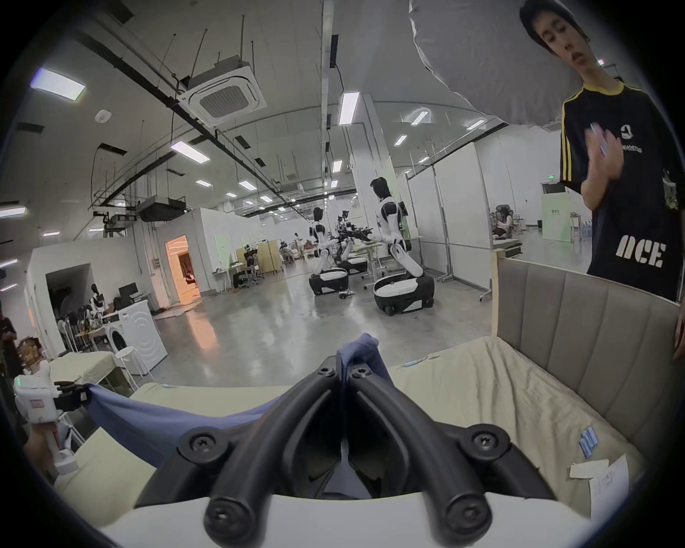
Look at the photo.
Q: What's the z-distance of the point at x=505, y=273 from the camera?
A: 62.9 cm or so.
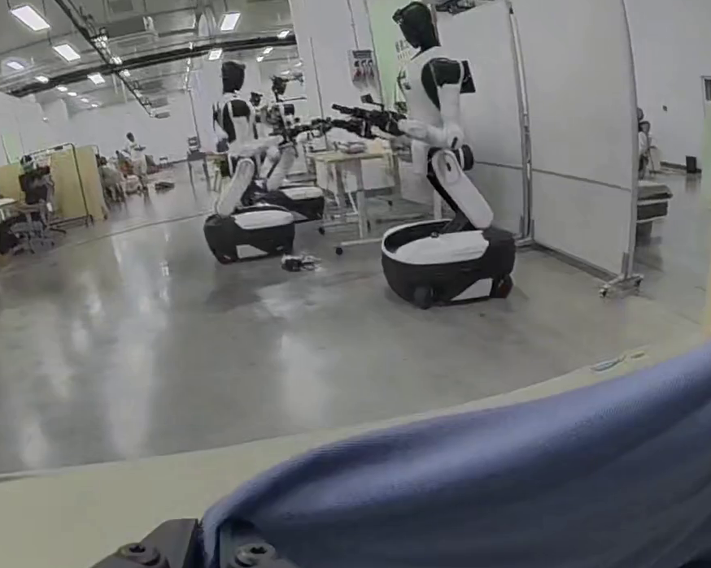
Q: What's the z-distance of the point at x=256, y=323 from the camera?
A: 246.4 cm or so.
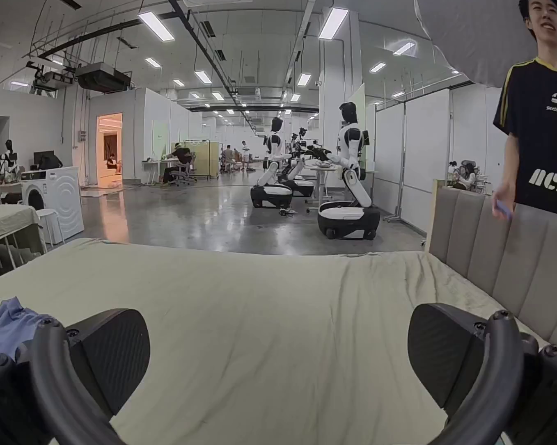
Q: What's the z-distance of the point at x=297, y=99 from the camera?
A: 739.7 cm or so.
